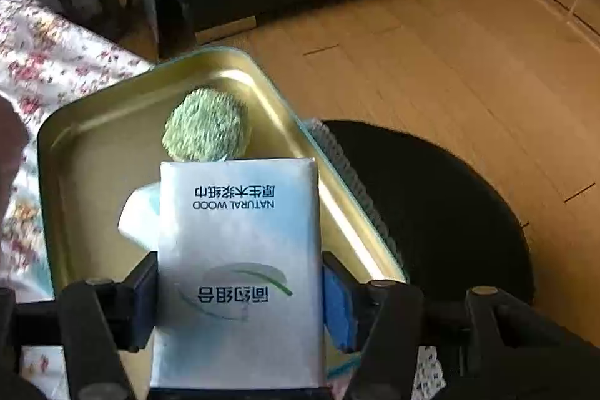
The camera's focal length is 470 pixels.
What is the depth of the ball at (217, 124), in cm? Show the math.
Actual size ≈ 6.4 cm
Edge pixels: (164, 123), (249, 125)
Apparent size = √((249 − 164)² + (125 − 123)²) = 85 px
Depth = focal length × actual size / apparent size = 470 × 6.4 / 85 = 35.4 cm
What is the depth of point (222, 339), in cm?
11.2
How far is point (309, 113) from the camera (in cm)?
90.9
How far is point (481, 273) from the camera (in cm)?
34.2
